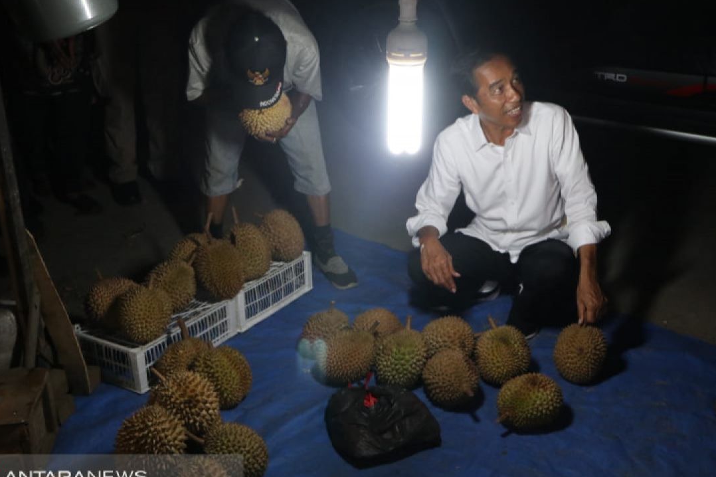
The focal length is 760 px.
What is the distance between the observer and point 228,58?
3048mm

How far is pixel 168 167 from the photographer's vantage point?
4826 mm

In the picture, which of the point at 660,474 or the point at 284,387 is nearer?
the point at 660,474

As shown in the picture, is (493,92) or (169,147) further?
(169,147)

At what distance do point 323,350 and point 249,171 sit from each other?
2125 mm

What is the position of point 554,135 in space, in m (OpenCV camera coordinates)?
(0.77, -0.40, 2.95)

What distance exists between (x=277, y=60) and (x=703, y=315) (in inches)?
80.7

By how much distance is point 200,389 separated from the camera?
237cm

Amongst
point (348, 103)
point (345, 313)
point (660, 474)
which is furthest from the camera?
point (348, 103)

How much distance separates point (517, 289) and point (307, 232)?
4.39 feet

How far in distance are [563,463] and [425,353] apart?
598mm

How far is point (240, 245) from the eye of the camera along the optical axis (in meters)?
3.16

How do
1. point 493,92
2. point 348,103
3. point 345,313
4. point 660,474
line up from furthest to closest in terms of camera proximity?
point 348,103 → point 345,313 → point 493,92 → point 660,474

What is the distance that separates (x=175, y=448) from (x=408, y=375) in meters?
0.88

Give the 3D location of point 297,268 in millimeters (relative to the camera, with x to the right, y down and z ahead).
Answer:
(-279, 139, 3493)

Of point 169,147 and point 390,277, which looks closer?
point 390,277

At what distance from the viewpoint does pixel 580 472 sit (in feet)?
7.95

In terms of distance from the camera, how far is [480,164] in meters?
3.08

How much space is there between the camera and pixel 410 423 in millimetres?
2515

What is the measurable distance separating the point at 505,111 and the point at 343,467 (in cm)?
143

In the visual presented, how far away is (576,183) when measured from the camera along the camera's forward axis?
2929 millimetres

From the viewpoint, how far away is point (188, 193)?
4747 millimetres

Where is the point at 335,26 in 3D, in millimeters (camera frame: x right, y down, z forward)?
(-121, -1114, 3996)
